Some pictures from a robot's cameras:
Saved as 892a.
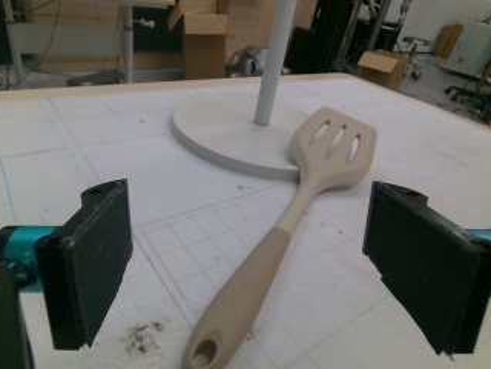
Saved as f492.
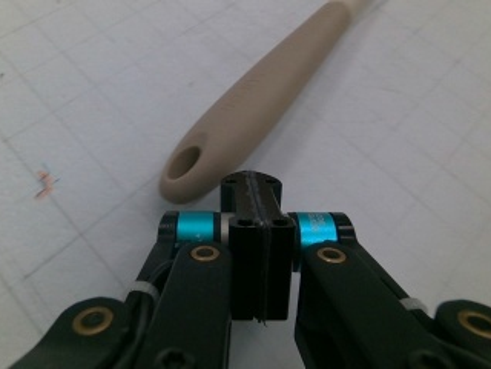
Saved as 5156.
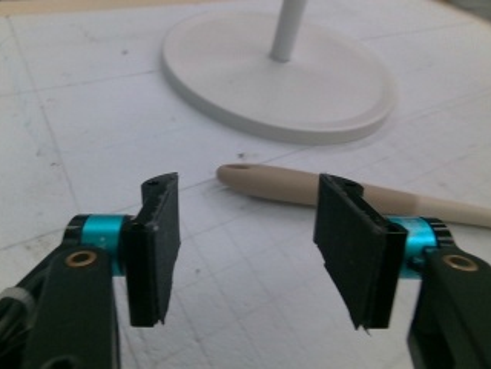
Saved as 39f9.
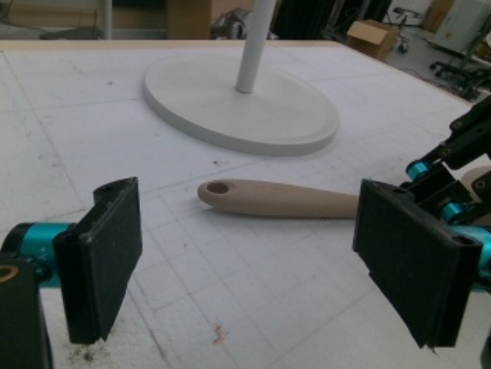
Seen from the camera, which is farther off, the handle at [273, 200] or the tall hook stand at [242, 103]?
tall hook stand

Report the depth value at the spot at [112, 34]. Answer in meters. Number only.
2.31

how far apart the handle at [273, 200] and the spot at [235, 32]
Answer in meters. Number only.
2.53

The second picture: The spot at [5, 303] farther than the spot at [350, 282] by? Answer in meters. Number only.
0.03

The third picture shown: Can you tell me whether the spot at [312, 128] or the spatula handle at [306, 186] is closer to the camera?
spatula handle at [306, 186]

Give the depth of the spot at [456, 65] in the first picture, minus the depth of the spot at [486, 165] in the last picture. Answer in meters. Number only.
3.65

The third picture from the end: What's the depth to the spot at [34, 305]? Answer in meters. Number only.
0.09

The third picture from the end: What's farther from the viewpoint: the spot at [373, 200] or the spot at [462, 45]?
spot at [462, 45]

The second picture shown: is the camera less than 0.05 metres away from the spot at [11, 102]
no

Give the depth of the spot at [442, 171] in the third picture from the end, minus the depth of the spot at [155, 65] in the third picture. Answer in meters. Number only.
-0.14

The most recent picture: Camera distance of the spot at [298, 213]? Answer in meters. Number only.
0.23

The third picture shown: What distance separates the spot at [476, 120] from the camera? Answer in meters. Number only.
0.32

